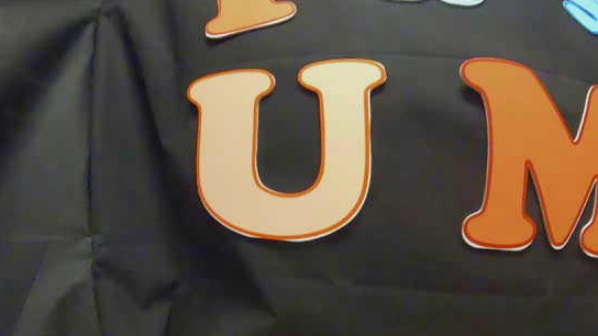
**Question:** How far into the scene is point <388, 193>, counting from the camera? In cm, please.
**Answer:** approximately 47.4 cm

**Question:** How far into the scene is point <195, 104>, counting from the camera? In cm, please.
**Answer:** approximately 61.0 cm

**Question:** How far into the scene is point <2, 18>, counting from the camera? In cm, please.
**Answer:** approximately 48.6 cm

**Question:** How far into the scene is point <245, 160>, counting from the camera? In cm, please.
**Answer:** approximately 55.3 cm

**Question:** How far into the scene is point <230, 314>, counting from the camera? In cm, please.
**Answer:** approximately 54.8 cm

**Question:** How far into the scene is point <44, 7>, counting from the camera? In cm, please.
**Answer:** approximately 60.3 cm

